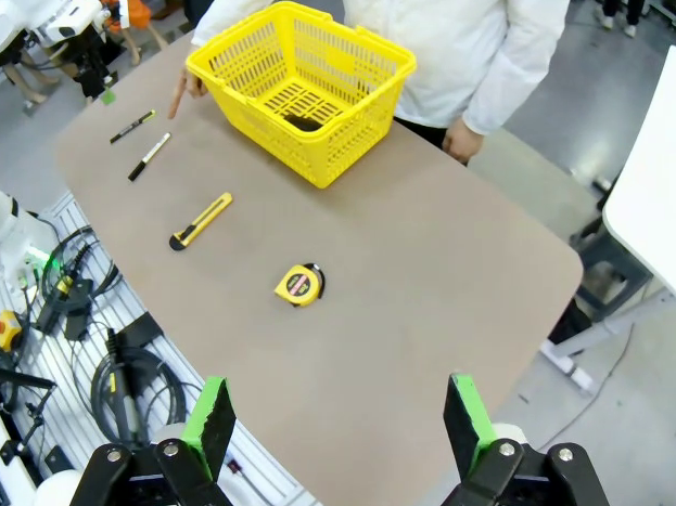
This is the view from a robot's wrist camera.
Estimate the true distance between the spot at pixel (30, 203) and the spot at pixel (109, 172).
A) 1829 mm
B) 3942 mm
A
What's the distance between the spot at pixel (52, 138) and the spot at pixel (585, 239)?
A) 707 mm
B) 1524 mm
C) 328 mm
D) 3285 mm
D
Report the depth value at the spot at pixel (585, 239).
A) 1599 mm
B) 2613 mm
A
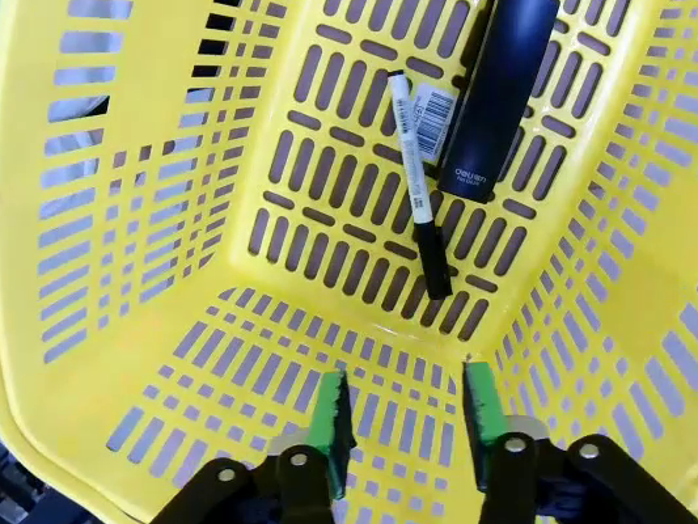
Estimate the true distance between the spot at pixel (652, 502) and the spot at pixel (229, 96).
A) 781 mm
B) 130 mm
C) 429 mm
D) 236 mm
D
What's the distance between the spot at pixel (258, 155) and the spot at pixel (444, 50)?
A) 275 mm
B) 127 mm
B
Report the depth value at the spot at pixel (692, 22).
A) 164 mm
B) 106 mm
A
